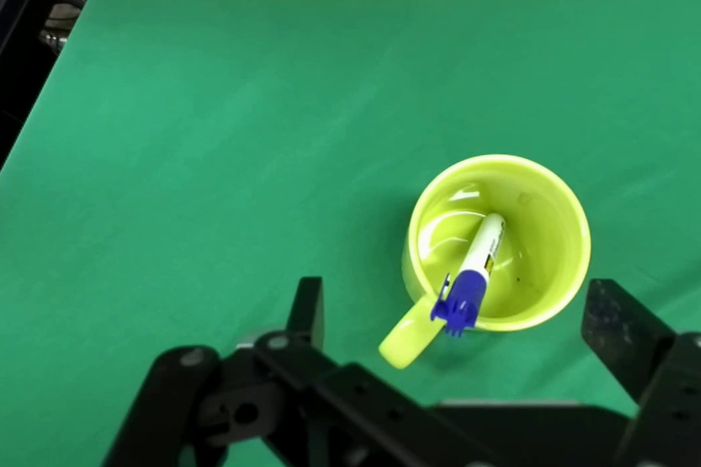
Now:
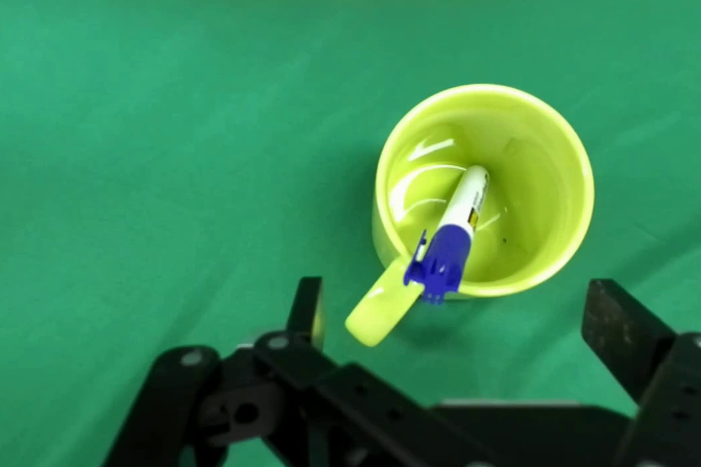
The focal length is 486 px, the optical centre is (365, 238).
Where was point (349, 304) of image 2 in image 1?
[381, 331]
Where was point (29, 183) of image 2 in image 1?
[112, 218]
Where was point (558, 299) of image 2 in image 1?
[565, 332]
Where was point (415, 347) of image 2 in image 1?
[436, 371]
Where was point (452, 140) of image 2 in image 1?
[475, 192]
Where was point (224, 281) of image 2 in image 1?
[273, 307]
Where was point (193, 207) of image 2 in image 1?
[248, 242]
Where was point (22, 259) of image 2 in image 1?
[105, 283]
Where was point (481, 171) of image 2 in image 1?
[498, 218]
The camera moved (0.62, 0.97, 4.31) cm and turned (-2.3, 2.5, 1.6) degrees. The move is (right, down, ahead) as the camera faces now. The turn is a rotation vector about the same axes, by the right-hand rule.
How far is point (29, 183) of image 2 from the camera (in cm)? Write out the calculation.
Match in image 1: (112, 218)
Lens distortion: small
Corrected for the turn = (112, 218) rotated by (2.3, -2.5, -1.6) degrees = (83, 205)
Shift in x = 83 - 29 = 54 px
Pixels from centre = 83 - 365 = -282 px
Depth = (focal length · move right - pixels from centre · move ahead) / shift = (486 · 0.62 - (-282) · 4.31) / 54 = (301.32 - (-1215.42)) / 54 = 1516.74 / 54 = 28.1 cm
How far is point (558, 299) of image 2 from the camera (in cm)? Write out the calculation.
Match in image 1: (565, 332)
Lens distortion: small
Corrected for the turn = (565, 332) rotated by (2.3, -2.5, -1.6) degrees = (542, 305)
Shift in x = 542 - 558 = -16 px
Pixels from centre = 542 - 365 = 177 px
Depth = (focal length · move right - pixels from centre · move ahead) / shift = (486 · 0.62 - 177 · 4.31) / (-16) = (301.32 - 762.87) / (-16) = -461.55 / (-16) = 28.8 cm
